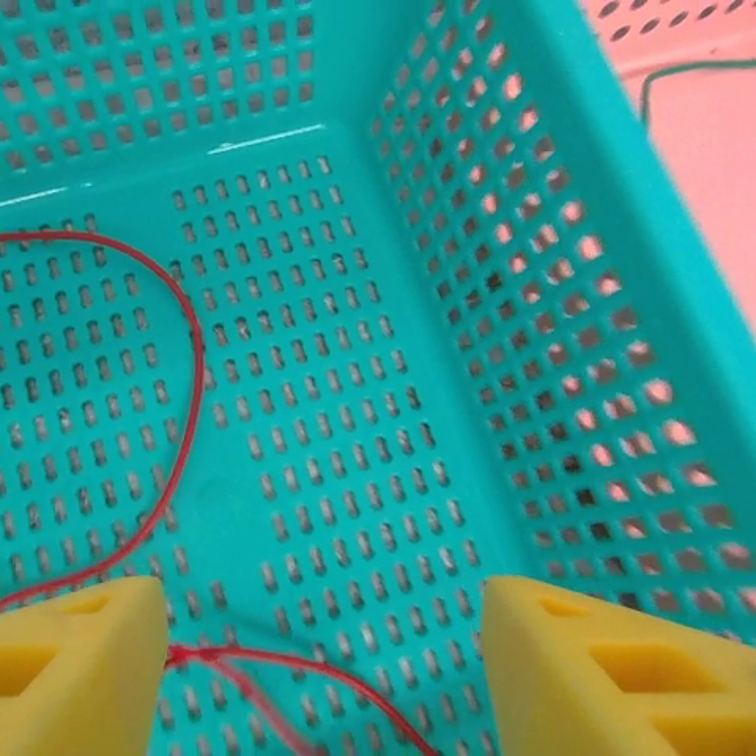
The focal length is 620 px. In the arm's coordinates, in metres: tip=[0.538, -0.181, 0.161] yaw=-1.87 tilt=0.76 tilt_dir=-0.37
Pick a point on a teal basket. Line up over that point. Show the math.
Teal basket: at (487, 366)
Going straight down, the gripper lands at: (298, 594)
Offset right in the image: about 0.065 m
Offset up in the image: about 0.075 m
Image right, in the arm's axes = (cos(yaw), sin(yaw)) = (cos(-1.87), sin(-1.87)) = (-0.295, -0.956)
Image up, in the arm's axes = (-sin(yaw), cos(yaw)) = (0.956, -0.295)
Move = offset right * image right + offset up * image up = 0.065 * (-0.295, -0.956) + 0.075 * (0.956, -0.295) = (0.053, -0.084) m
Goal = tip + move = (0.538, -0.181) + (0.053, -0.084) = (0.591, -0.265) m
Distance to move = sqrt(0.053^2 + (-0.084)^2) = 0.099 m
Lined up before moving (within 0.02 m)? 0.099 >= 0.02, so no
